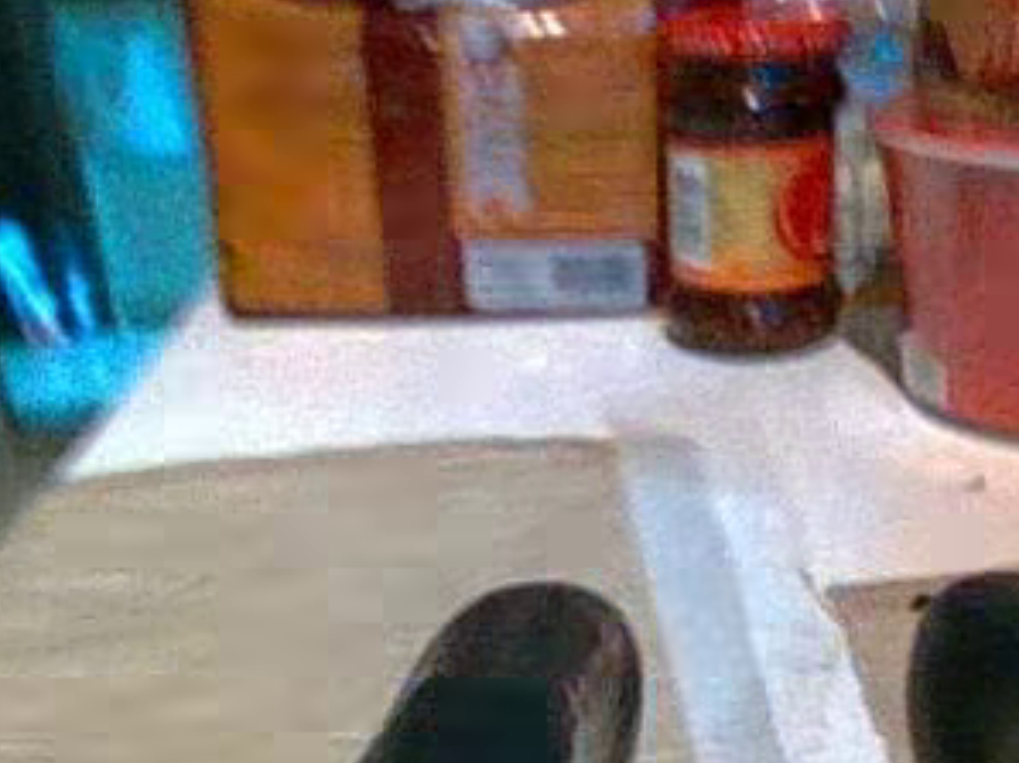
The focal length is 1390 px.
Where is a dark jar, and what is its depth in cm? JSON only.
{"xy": [750, 70], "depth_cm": 43.2}
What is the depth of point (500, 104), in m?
0.475
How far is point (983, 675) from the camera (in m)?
0.093
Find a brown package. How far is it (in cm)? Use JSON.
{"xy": [408, 162], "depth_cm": 48.7}
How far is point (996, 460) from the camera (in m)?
0.394
